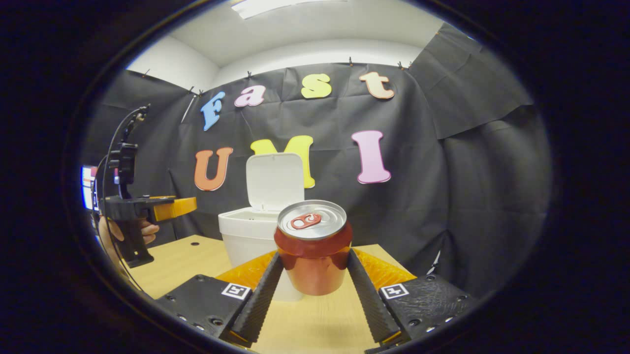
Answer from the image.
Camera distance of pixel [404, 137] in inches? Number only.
28.0

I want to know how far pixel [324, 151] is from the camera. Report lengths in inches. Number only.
31.1

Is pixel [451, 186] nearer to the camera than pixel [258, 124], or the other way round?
pixel [451, 186]

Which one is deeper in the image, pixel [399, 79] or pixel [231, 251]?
pixel [399, 79]

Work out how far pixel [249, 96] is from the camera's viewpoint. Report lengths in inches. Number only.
35.0

